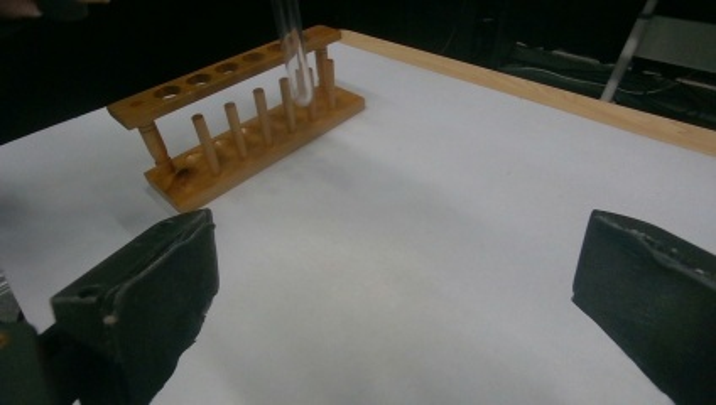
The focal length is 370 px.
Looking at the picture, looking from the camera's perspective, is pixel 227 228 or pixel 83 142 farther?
pixel 83 142

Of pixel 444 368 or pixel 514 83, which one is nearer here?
pixel 444 368

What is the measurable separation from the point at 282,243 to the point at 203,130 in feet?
0.380

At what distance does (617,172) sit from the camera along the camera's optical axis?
13.51 inches

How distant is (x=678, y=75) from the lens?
5.550 feet

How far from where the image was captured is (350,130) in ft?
1.344

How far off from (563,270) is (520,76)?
1839 mm

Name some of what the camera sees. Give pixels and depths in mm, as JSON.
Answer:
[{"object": "wooden rack", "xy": [235, 132], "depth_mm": 331}]

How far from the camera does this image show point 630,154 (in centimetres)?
36.4

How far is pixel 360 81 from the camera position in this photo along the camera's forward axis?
49.7 cm

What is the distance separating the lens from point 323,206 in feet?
1.057

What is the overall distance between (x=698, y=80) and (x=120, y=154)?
2.264m

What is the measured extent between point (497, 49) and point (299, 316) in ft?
5.664

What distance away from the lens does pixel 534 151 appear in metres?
0.372

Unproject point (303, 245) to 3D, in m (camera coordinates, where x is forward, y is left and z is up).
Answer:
(0.291, 0.043, -0.034)

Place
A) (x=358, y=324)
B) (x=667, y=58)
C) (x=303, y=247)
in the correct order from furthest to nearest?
1. (x=667, y=58)
2. (x=303, y=247)
3. (x=358, y=324)

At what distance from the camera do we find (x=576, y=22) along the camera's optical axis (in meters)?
1.875

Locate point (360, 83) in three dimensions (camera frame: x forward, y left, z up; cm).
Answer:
(49.5, -0.4, 16.0)
